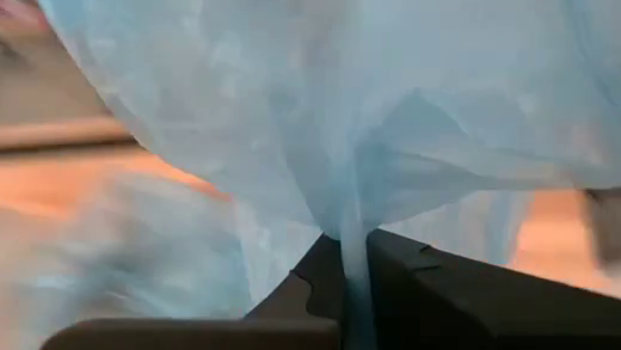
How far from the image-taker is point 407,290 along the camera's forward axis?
0.067 meters

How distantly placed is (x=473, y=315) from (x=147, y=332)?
1.59 inches

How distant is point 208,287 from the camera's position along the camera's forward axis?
1.275 feet

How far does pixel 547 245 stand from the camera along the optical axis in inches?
15.95

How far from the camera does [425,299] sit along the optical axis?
0.066 m

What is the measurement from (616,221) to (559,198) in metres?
0.059

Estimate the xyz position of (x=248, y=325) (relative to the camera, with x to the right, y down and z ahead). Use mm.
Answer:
(-7, 16, 41)

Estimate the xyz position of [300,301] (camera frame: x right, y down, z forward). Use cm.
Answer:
(-0.2, 2.1, 6.4)

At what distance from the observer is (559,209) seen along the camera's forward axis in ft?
1.355

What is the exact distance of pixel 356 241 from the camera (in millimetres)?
91

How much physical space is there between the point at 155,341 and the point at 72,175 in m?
0.570

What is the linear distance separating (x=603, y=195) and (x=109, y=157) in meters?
0.596

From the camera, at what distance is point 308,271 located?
0.075 metres

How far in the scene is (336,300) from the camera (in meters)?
0.065

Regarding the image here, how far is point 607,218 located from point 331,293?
0.460 metres

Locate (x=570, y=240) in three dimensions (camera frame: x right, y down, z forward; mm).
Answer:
(271, 69, 404)

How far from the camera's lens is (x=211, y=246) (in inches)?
15.73
